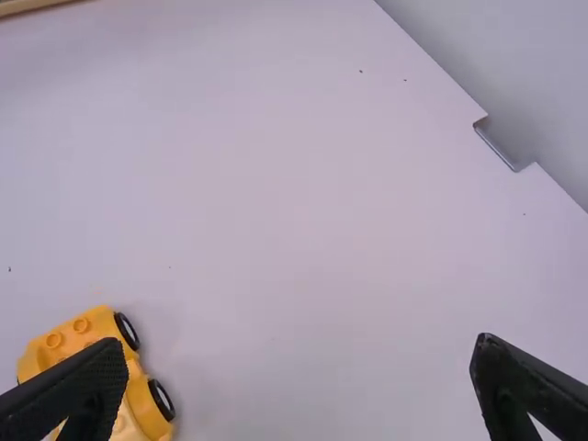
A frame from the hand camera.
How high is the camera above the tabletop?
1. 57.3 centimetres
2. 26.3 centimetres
2
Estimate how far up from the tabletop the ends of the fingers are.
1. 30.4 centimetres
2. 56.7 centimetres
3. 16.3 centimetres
3
